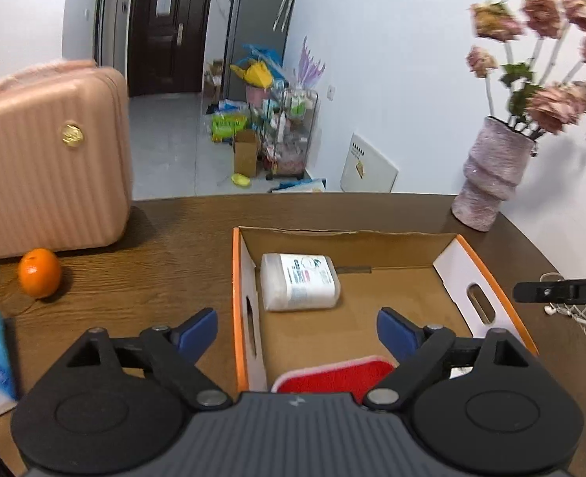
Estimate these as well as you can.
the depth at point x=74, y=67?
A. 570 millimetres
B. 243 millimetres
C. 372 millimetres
B
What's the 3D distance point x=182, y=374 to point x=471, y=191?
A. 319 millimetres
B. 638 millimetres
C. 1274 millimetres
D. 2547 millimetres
B
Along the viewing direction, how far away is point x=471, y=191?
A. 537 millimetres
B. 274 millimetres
A
